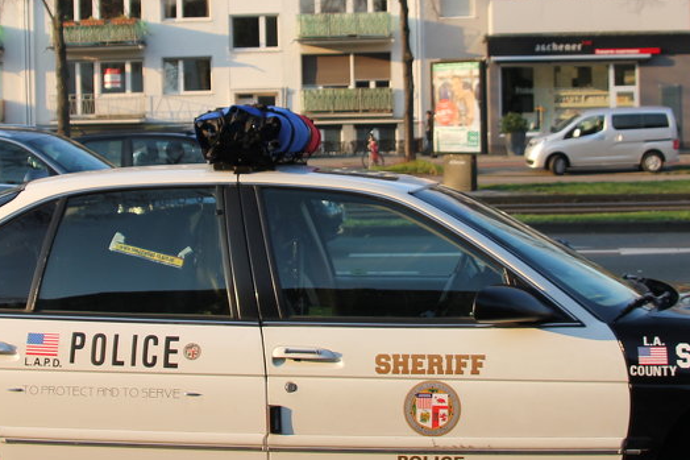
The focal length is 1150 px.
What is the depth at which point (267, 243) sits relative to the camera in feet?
13.4

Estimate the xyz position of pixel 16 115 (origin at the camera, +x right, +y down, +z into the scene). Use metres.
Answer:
(-13.88, -4.86, 48.35)

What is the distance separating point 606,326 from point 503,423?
0.48m

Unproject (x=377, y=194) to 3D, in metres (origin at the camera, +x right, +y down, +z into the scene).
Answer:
(0.12, -0.13, 4.16)

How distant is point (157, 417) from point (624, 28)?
42423 mm

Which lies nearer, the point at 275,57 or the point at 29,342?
the point at 29,342

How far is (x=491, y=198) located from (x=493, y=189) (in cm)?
224

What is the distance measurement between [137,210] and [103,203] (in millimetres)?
137

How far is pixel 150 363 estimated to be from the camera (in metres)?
3.98

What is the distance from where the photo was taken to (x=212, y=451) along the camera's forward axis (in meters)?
3.96

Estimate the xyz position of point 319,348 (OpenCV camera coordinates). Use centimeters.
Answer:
(-9, 40, 390)

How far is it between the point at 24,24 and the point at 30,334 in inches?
1829

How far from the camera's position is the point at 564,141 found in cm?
3171

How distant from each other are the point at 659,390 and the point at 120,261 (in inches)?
75.7

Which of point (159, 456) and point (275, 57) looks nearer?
point (159, 456)

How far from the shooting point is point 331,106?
45989mm

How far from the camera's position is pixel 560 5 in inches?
1732

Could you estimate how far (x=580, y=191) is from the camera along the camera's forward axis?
2128cm

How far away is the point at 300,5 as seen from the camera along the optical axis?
154ft

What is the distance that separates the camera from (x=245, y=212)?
13.5ft

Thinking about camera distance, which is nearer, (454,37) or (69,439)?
(69,439)
